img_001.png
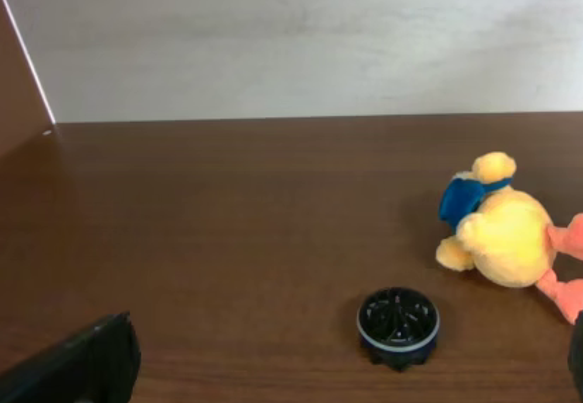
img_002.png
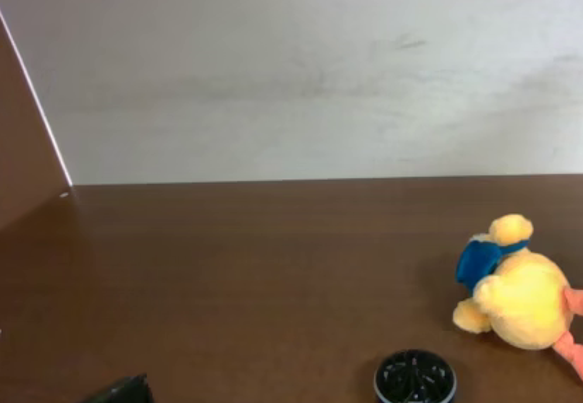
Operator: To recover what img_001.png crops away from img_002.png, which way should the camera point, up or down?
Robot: up
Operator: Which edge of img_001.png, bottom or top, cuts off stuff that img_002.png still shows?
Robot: top
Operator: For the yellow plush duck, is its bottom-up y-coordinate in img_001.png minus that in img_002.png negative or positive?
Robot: positive
